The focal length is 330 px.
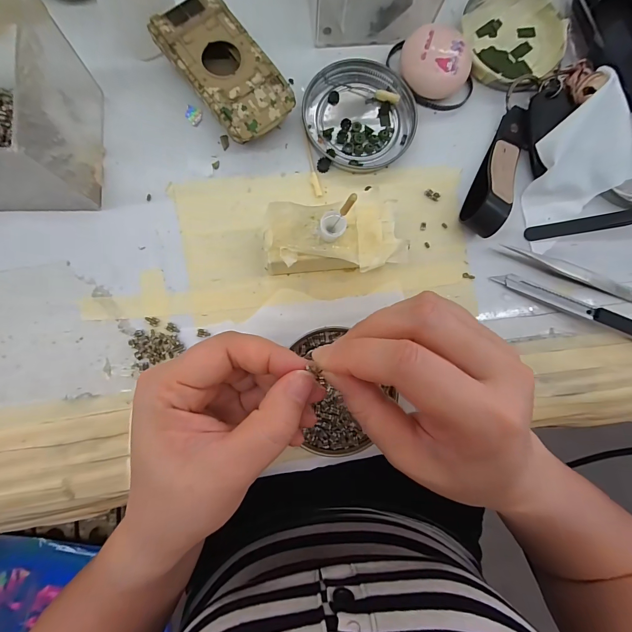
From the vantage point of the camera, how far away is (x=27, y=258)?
21.4 centimetres

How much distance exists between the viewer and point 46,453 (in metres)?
0.198

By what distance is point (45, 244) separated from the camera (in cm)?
21.4

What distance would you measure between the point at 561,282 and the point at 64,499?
1.162ft

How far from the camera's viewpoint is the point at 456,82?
230 mm

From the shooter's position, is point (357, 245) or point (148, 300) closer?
point (357, 245)

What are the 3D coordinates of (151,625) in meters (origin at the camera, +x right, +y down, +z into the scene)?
(-0.105, 0.197, 0.210)

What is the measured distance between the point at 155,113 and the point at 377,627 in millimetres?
345

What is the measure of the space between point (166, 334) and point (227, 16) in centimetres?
21.1

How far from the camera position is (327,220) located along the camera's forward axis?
188 mm

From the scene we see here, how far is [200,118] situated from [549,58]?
263 millimetres

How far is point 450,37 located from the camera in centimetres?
22.5

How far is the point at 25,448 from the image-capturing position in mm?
198

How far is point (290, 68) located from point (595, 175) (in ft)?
0.761

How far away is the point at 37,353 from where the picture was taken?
0.687ft

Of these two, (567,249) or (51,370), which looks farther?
(567,249)

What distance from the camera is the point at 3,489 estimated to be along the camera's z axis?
0.643ft

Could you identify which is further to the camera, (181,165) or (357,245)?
(181,165)

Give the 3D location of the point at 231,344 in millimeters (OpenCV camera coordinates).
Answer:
(-39, 13, 154)

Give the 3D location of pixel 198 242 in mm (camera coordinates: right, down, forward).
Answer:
(-79, -50, 223)

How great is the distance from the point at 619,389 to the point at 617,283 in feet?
0.249
